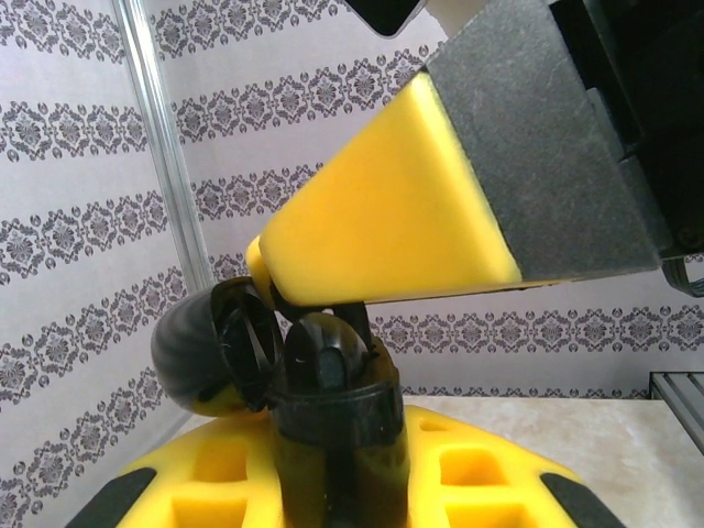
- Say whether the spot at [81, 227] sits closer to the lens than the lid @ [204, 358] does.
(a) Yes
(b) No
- (b) No
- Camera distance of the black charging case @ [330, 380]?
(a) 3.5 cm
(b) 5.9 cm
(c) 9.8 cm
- (b) 5.9 cm
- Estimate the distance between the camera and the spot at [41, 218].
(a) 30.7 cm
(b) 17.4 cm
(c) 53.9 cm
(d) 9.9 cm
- (c) 53.9 cm
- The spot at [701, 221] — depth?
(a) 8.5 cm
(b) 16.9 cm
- (a) 8.5 cm
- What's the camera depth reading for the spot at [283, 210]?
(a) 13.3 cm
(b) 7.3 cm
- (b) 7.3 cm
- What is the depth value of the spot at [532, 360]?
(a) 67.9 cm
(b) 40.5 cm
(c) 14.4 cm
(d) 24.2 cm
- (a) 67.9 cm
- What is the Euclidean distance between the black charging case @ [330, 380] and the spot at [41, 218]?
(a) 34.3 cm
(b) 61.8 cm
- (b) 61.8 cm
